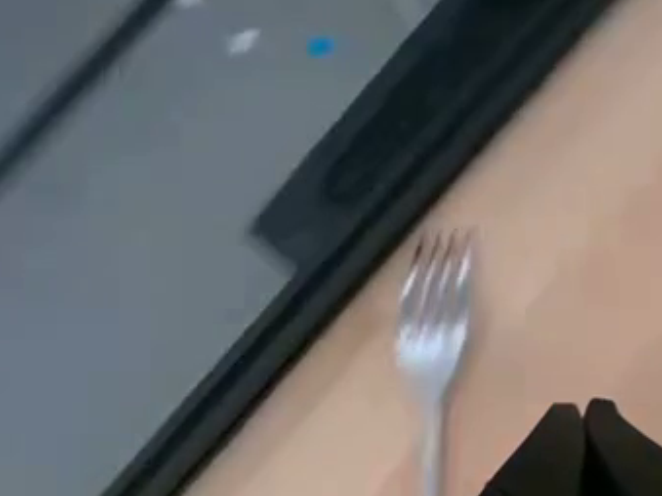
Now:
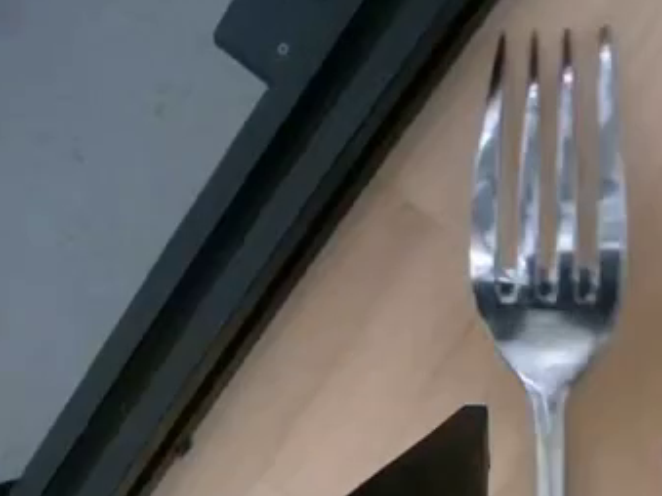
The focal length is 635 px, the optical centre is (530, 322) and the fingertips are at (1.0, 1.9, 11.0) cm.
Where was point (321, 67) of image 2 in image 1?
[334, 252]
